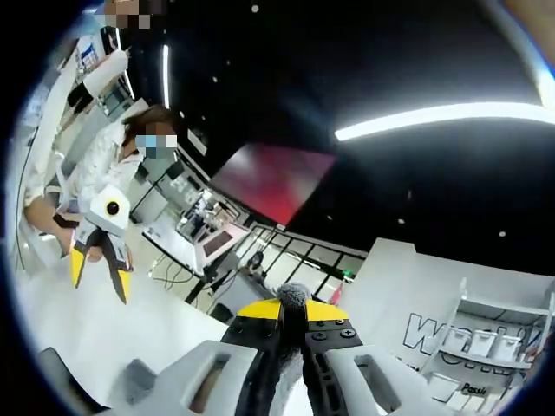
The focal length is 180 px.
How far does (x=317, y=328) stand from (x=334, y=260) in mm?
4453

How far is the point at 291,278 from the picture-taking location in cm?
463.7

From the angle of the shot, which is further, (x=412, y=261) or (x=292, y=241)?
(x=292, y=241)

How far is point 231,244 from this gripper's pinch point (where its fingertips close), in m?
0.557

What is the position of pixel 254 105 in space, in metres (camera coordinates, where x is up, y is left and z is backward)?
(1.833, 0.556, -2.556)

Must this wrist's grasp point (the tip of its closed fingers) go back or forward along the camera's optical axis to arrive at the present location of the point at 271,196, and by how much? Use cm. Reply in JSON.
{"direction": "forward", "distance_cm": 54.5}

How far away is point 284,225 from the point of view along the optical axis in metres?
0.579

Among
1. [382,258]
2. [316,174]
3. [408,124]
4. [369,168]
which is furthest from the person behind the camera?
[382,258]

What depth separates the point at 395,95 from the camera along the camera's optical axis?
4.252 ft

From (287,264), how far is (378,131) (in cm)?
432.6

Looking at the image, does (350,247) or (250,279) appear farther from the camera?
(350,247)

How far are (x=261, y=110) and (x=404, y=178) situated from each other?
2347mm

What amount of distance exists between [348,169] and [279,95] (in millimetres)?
1470

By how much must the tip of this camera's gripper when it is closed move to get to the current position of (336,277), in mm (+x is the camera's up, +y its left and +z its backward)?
(-1296, -1052, -3760)

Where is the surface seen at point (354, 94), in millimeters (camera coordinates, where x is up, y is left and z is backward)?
(1348, -718, -1593)

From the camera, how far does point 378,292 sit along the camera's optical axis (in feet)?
7.762

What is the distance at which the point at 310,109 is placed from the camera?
6.870ft

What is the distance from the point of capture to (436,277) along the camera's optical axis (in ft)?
6.491

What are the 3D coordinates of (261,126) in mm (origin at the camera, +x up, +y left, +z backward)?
(1571, 470, -2884)

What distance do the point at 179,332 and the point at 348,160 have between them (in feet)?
8.600

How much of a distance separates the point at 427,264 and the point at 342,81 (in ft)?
9.201

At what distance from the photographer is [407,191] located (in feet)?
6.899

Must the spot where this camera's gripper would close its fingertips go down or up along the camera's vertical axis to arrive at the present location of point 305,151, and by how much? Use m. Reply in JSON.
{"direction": "up", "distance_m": 0.350}

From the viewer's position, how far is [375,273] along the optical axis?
260.1 cm

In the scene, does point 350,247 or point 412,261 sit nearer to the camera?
point 412,261

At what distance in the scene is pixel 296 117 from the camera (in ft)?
7.651

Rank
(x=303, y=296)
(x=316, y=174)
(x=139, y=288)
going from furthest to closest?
(x=316, y=174) > (x=139, y=288) > (x=303, y=296)
